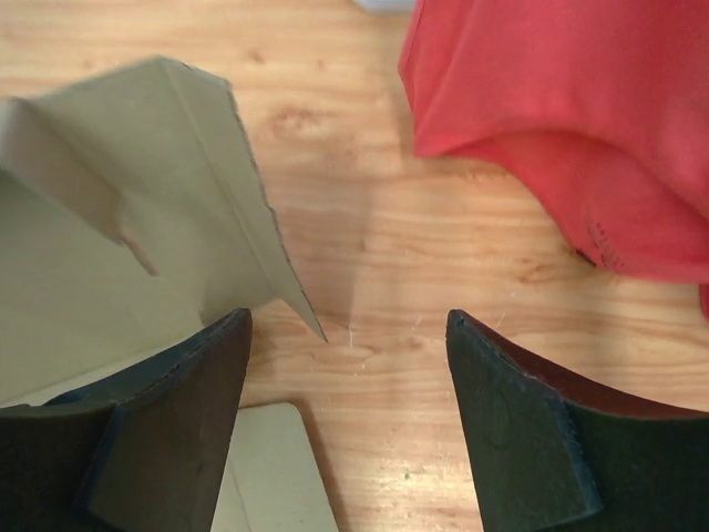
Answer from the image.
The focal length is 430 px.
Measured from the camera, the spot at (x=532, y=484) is 79 millimetres away.
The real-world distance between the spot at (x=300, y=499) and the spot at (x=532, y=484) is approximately 248 millimetres.
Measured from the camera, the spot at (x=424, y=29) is 245 millimetres away.
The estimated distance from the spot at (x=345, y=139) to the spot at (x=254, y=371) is 197 millimetres.
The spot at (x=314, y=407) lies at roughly 302 millimetres from the camera.
